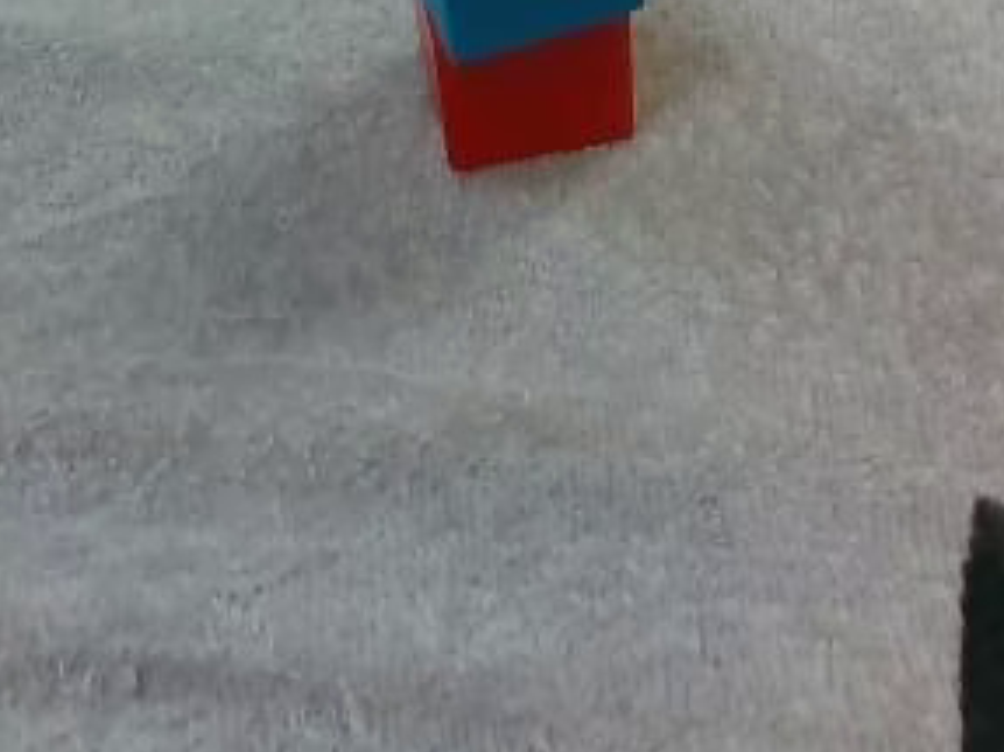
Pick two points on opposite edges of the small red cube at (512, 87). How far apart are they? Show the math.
Actual size ≈ 4.0 cm
Opposite edges: (435, 87), (631, 87)
Size in the image = 631 − 435 = 196 px
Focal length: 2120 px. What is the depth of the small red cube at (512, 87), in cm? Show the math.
Distance from the camera = focal length × actual size / size in the image = 2120 × 4.0 / 196 = 43.3 cm
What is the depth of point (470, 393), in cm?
39.6
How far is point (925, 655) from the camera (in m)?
0.35
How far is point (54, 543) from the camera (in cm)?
38.5
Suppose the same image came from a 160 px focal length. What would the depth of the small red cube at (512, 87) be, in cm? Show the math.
Distance from the camera = focal length × actual size / size in the image = 160 × 4.0 / 196 = 3.3 cm
